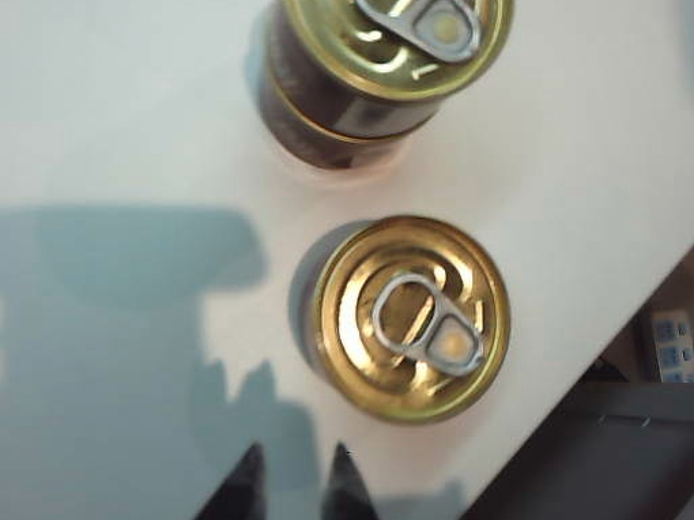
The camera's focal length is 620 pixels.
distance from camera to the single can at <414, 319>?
about 16 centimeters
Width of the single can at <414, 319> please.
about 5 centimeters
